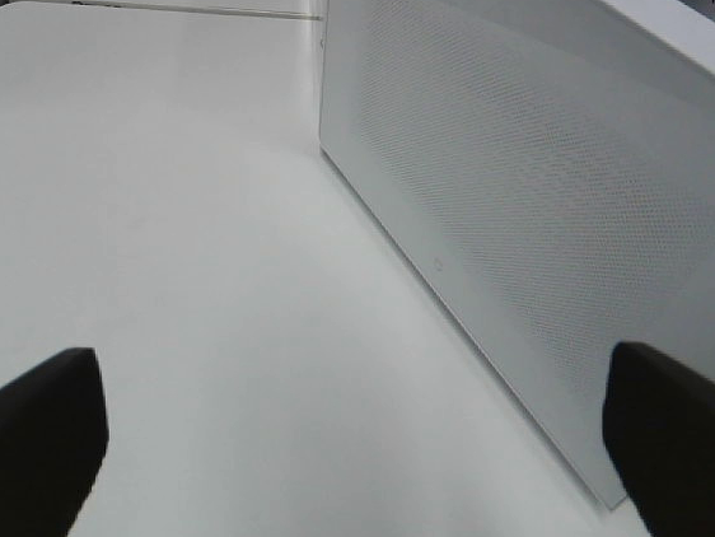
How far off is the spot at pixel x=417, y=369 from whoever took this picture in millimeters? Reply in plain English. The spot at pixel x=417, y=369 has a depth from the camera of 411 millimeters.
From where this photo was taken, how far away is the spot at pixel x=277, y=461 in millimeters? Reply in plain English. The spot at pixel x=277, y=461 is at a depth of 368 millimeters.
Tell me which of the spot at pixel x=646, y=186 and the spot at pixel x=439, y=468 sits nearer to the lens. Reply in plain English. Checking the spot at pixel x=646, y=186 against the spot at pixel x=439, y=468, the one with less depth is the spot at pixel x=646, y=186.
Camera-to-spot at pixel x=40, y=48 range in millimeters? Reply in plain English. From where the picture was taken, the spot at pixel x=40, y=48 is about 601 millimeters away.
